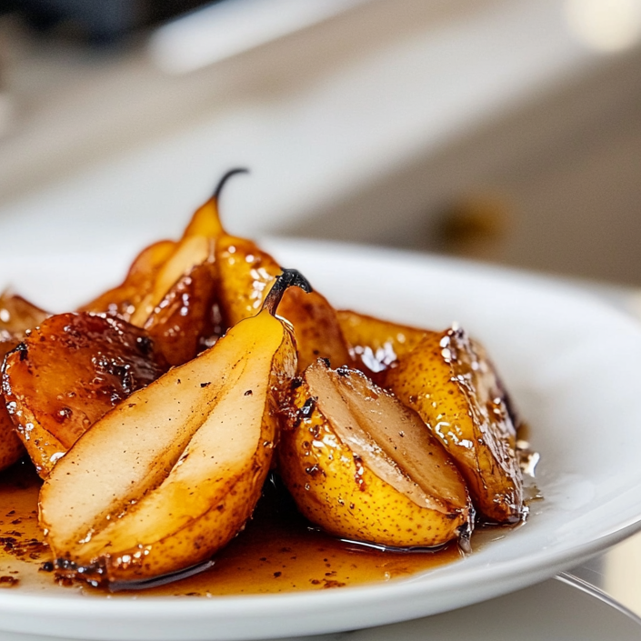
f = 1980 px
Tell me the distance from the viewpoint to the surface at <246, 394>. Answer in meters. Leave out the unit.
0.461
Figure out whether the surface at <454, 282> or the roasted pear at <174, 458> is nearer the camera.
roasted pear at <174, 458>
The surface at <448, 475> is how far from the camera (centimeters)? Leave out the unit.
47.7
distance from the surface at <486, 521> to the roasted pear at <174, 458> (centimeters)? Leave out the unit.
8.0
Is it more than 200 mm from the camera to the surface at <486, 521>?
Yep
